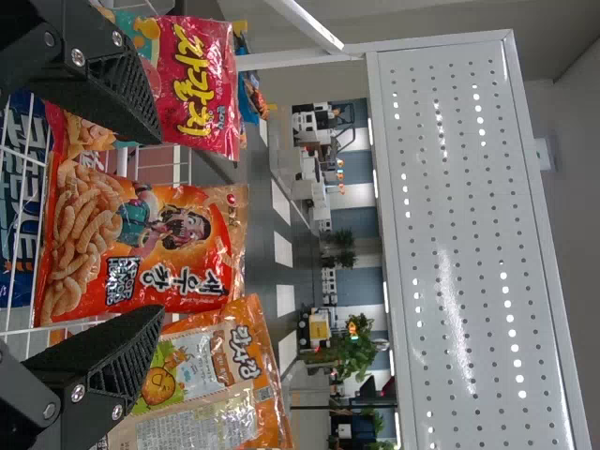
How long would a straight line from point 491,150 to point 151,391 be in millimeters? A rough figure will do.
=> 464
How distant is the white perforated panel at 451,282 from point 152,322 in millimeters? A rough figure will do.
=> 359
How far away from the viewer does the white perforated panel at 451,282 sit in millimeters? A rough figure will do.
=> 424
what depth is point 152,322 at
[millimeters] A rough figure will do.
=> 151
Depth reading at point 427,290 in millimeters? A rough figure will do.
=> 425
